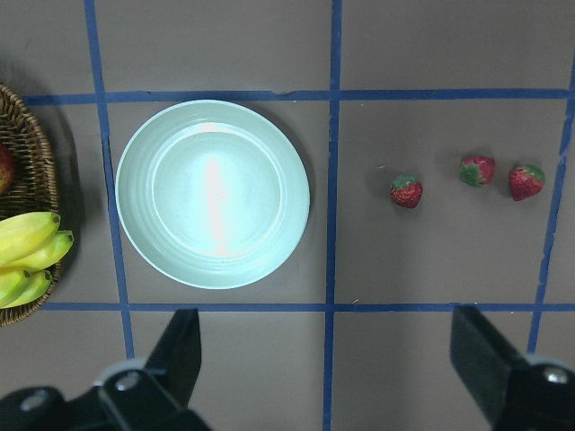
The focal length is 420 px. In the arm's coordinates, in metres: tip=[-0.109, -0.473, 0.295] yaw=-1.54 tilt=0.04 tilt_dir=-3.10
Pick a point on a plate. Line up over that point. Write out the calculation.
Plate: at (212, 188)
Going straight down, the gripper lands at: (311, 183)
Offset right in the picture: about -0.105 m
Offset up in the picture: about -0.002 m
Picture right, in the arm's axes = (cos(yaw), sin(yaw)) = (cos(-1.54), sin(-1.54)) = (0.031, -1.000)
Picture up, in the arm's axes = (-sin(yaw), cos(yaw)) = (1.000, 0.031)
Move = offset right * picture right + offset up * picture up = -0.105 * (0.031, -1.000) + (-0.002) * (1.000, 0.031) = (-0.005, 0.105) m
New position = tip + move = (-0.109, -0.473) + (-0.005, 0.105) = (-0.114, -0.368) m
Distance to move = sqrt((-0.005)^2 + 0.105^2) = 0.105 m
Lined up to begin with (within 0.02 m)? 0.105 >= 0.02, so no
